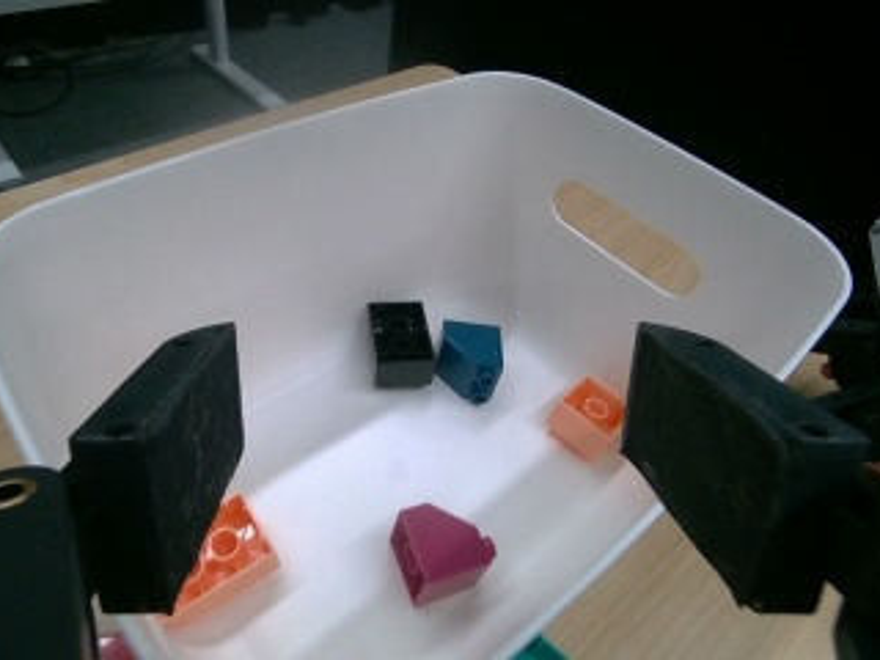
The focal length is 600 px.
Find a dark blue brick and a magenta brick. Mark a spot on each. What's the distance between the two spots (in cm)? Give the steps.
Dark blue brick: at (474, 361), depth ~ 30.8 cm
Magenta brick: at (441, 551), depth ~ 23.8 cm
Gap in the image plane ~ 7.6 cm
Depth gap = 30.8 - 23.8 = 7.0 cm
Straight-line distance = sqrt(gap in the image plane**2 + depth gap**2) = sqrt(7.6**2 + 7.0**2) = 10.3 cm
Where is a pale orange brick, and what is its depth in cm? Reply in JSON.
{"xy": [589, 413], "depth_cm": 30.5}
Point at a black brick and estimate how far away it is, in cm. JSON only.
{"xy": [400, 342], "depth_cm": 32.3}
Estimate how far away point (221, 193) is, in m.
0.230
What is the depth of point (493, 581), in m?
0.265
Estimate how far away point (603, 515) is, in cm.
28.0
